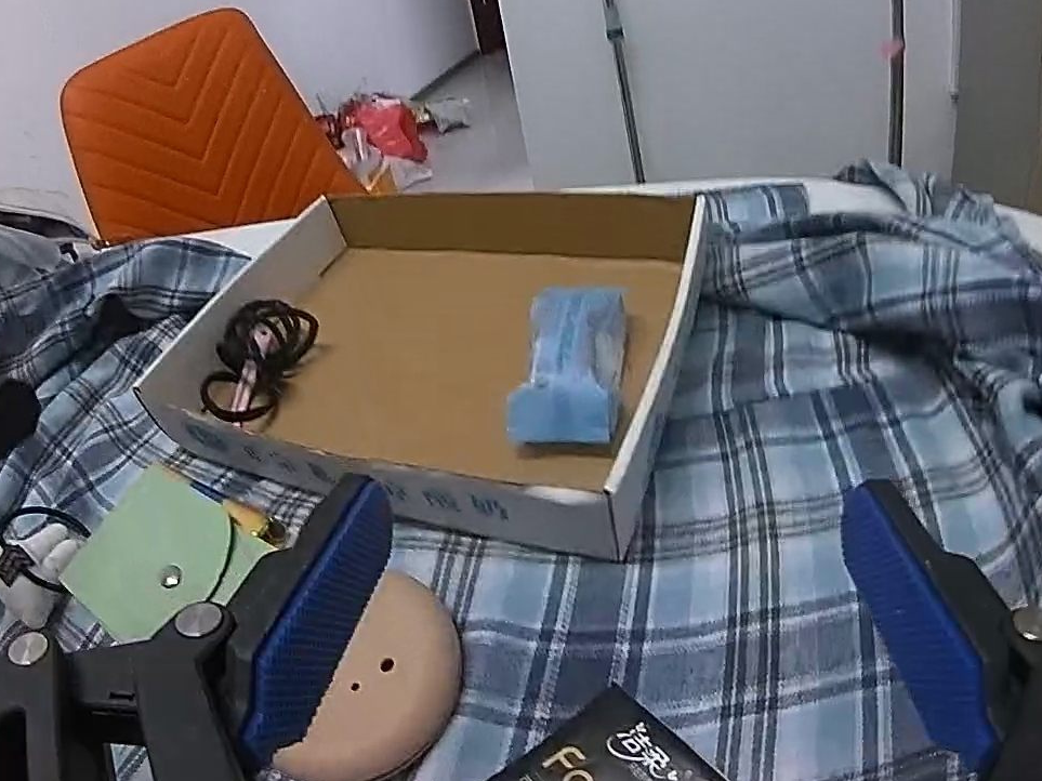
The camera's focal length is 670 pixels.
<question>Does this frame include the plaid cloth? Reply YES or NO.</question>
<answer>YES</answer>
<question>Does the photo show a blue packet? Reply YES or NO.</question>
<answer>YES</answer>
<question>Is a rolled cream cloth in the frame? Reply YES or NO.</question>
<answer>NO</answer>
